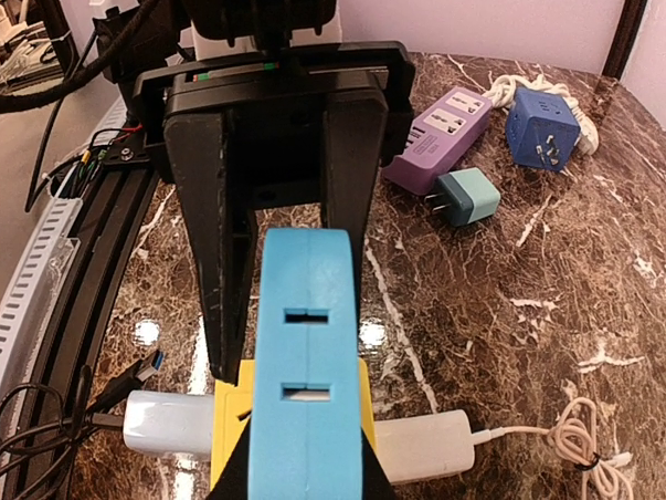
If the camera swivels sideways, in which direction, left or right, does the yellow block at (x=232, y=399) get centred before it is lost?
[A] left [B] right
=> [A] left
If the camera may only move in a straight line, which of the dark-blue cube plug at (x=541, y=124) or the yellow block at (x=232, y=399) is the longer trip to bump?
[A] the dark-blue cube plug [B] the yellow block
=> [A] the dark-blue cube plug
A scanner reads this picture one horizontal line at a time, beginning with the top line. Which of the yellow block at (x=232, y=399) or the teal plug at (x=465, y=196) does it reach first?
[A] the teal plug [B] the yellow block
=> [A] the teal plug
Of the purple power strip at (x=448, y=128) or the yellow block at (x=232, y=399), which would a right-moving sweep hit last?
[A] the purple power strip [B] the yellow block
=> [A] the purple power strip
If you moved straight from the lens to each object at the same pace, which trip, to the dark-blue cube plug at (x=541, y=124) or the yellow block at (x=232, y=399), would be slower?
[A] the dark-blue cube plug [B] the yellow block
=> [A] the dark-blue cube plug
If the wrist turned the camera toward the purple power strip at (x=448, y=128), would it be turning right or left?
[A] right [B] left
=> [A] right
